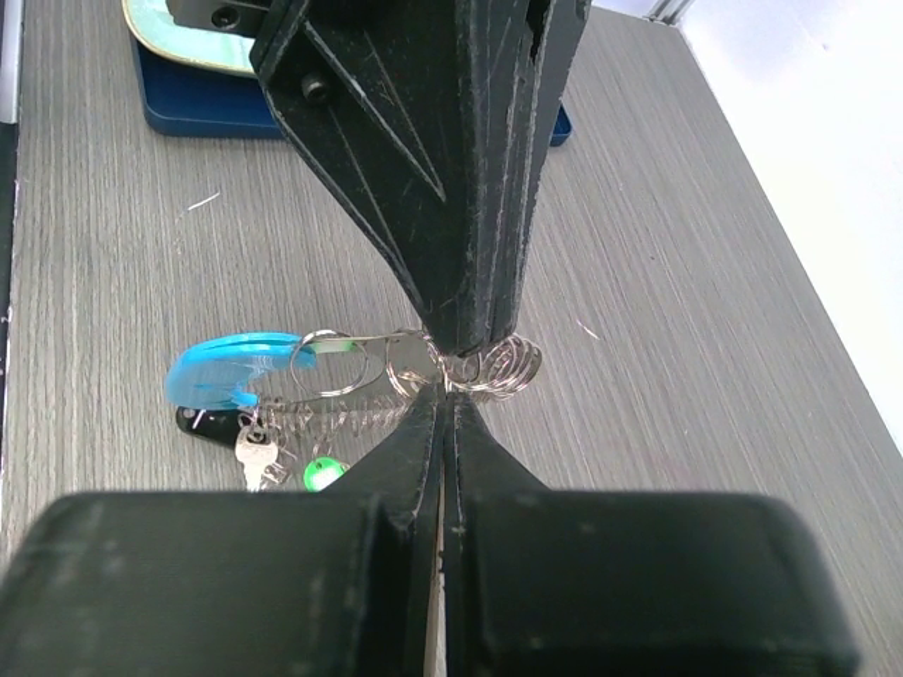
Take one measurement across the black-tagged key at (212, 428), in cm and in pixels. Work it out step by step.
Physical span: about 3.1 cm
Edge pixels: (178, 427), (240, 429)
Span in the image = sqrt((240 - 178)^2 + (429 - 427)^2) = 62 px
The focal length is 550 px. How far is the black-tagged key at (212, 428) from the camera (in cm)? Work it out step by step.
Depth = focal length * physical span / span in the image = 550 * 3.1 / 62 = 27.5 cm
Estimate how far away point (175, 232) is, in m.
0.341
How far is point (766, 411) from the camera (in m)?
0.480
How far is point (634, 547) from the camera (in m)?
0.032
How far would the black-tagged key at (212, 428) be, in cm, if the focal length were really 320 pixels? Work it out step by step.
Depth = focal length * physical span / span in the image = 320 * 3.1 / 62 = 16.0 cm
